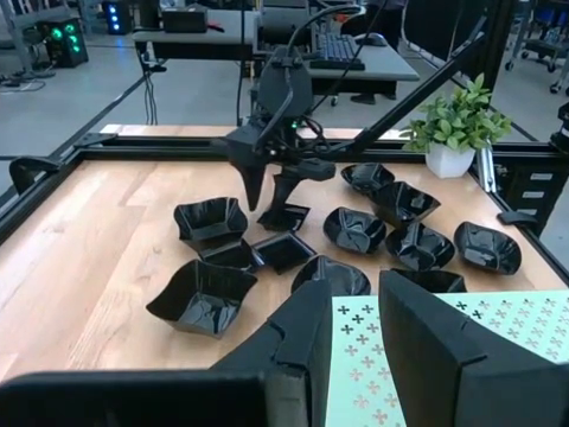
### From where this photo was taken, how far away is the surface at (377, 319)?
a: 9.5 inches
b: 20.4 inches
c: 2.0 inches
d: 4.4 inches
a

### Which is nearest the camera out of the surface at (205, 116) and the surface at (317, 166)?
a: the surface at (205, 116)
b: the surface at (317, 166)
b

### The surface at (406, 107) is how far from the camera?
a: 56.7 inches
b: 27.4 inches
c: 39.4 inches
b

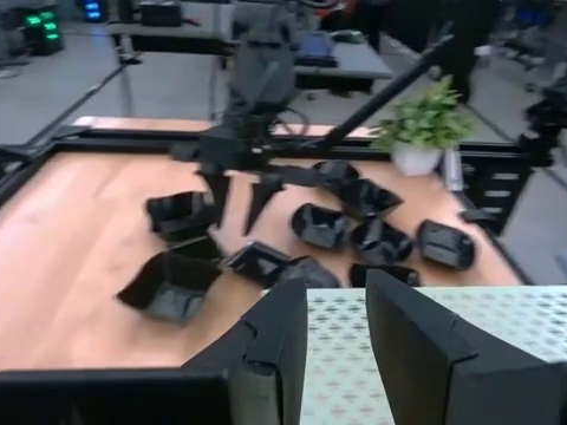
### From where this photo was taken, how far away is the surface at (352, 76)?
a: 21.2 inches
b: 62.8 inches
c: 30.4 inches
d: 43.7 inches
d

### Which is nearest the camera out of the surface at (189, 20) and the surface at (324, 206)?
a: the surface at (189, 20)
b: the surface at (324, 206)
b

### The surface at (332, 339) is how far from the camera?
a: 9.6 inches
b: 18.2 inches
c: 34.6 inches
d: 5.0 inches
a

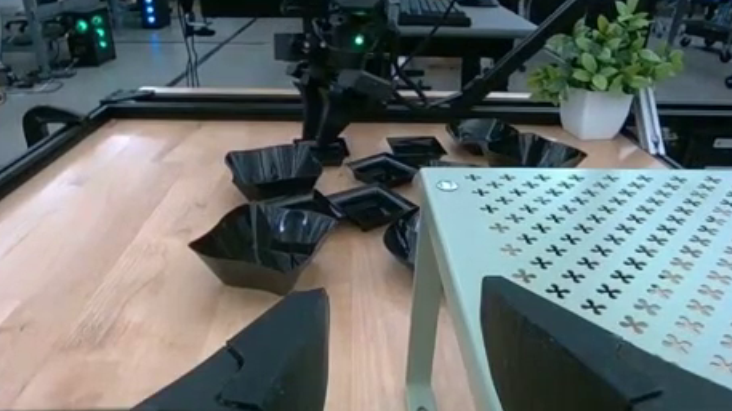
### From where this photo was taken, how far away is the surface at (44, 178)?
a: 5.2 inches
b: 10.6 inches
c: 21.5 inches
c

### Which is nearest the camera out of the surface at (676, 229) and the surface at (719, 112)?
a: the surface at (719, 112)
b: the surface at (676, 229)
b

### The surface at (580, 114) is how far from the camera?
a: 13.8 inches
b: 27.3 inches
b

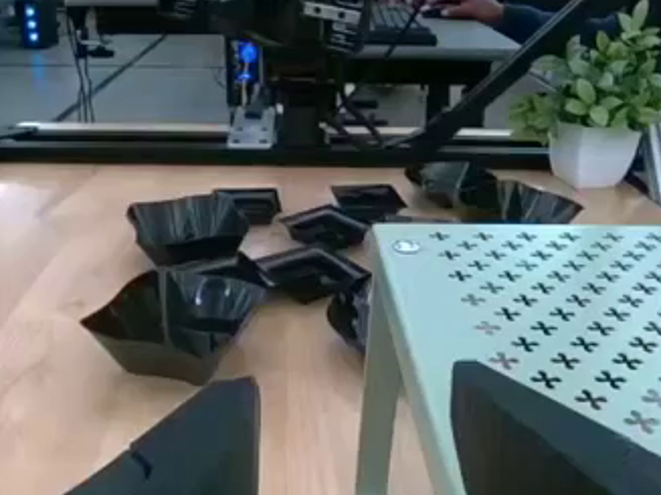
### From where this photo was taken, how far away is the surface at (23, 63)?
a: 114.7 inches
b: 421.2 inches
c: 219.8 inches
c

### Which is nearest the camera out of the surface at (546, 235) and the surface at (239, 411)?
a: the surface at (546, 235)
b: the surface at (239, 411)
b

### The surface at (451, 51) is how far from the camera?
a: 23.8 inches
b: 45.1 inches
b

